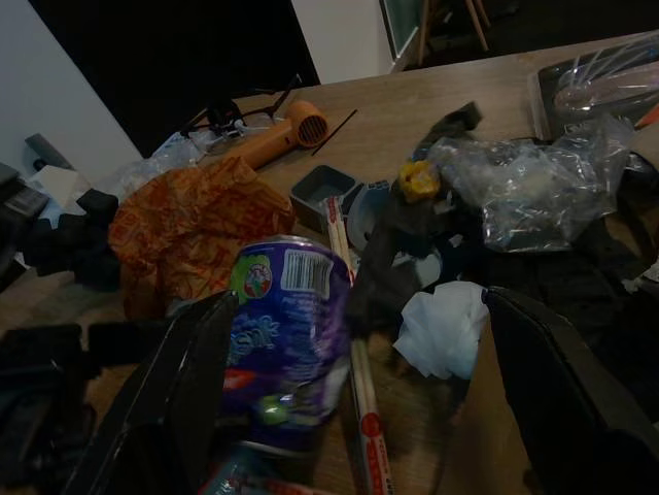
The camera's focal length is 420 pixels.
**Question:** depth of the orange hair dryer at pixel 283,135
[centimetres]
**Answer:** 44.8 centimetres.

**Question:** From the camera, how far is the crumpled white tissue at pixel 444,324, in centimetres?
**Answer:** 18.4 centimetres.

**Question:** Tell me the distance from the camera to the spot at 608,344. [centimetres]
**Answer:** 16.2 centimetres.

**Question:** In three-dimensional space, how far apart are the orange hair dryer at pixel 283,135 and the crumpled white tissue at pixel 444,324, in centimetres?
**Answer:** 32.1 centimetres.

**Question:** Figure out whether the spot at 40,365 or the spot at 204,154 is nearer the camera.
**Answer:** The spot at 40,365.

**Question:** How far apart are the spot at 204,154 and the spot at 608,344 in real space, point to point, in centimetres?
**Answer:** 46.8 centimetres.

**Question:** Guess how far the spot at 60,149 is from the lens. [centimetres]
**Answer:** 77.3 centimetres.

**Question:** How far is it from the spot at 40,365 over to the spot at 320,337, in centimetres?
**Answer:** 11.8 centimetres.

